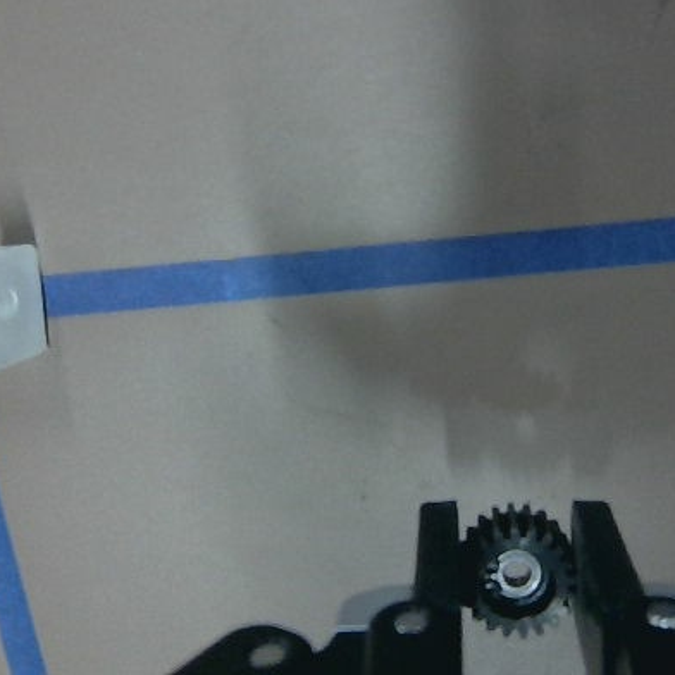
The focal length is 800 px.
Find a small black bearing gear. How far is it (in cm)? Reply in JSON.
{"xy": [519, 550], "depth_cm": 15.7}
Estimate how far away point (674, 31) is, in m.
0.16
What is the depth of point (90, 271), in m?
0.18
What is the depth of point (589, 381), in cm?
18.3
